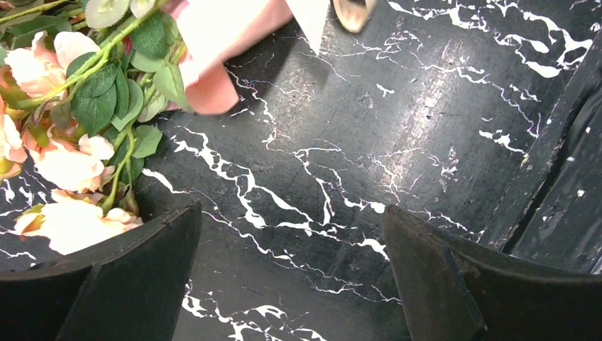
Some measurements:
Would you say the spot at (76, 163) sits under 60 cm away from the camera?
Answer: yes
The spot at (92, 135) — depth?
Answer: 24.3 cm
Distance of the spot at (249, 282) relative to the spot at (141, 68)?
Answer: 20.4 cm
